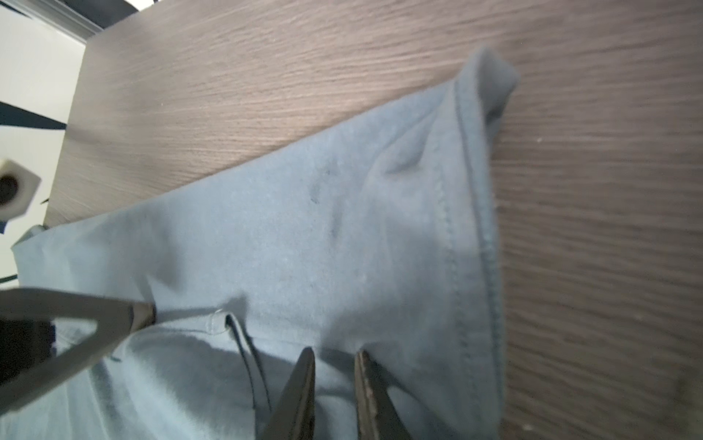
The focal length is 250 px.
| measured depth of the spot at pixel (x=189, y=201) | 16.5 cm |
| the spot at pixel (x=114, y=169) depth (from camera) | 25.7 cm |
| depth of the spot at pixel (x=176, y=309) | 15.5 cm |
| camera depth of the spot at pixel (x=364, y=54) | 12.2 cm |
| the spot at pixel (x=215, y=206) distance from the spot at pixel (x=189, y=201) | 3.0 cm |
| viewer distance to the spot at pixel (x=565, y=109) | 8.0 cm |
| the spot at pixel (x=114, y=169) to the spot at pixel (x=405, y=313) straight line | 31.7 cm |
